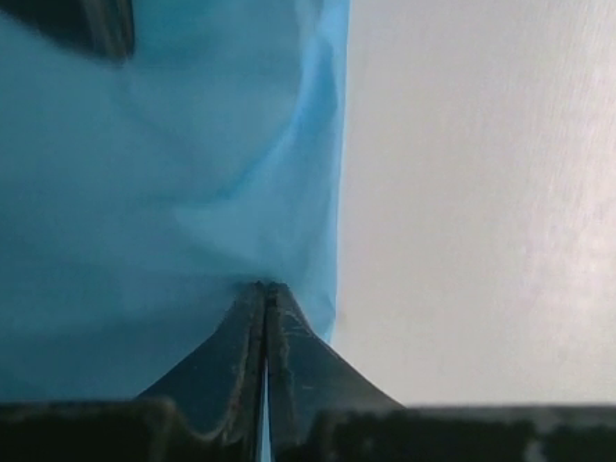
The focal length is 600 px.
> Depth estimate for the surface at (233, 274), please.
roughly 143 millimeters
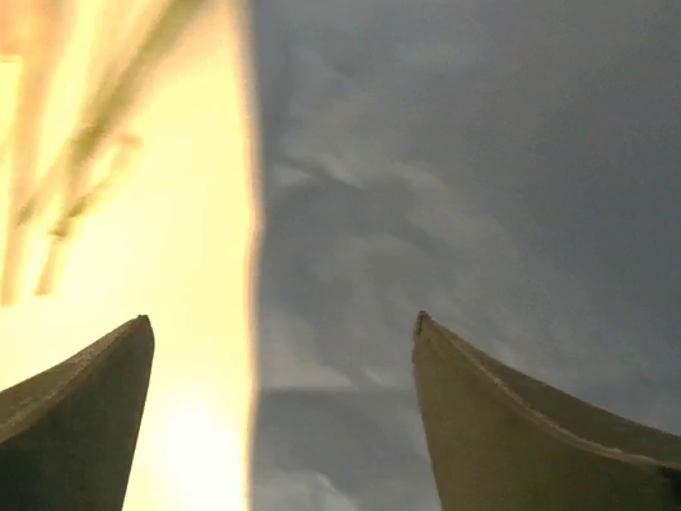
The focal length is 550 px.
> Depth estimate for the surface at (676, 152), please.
roughly 325 millimeters
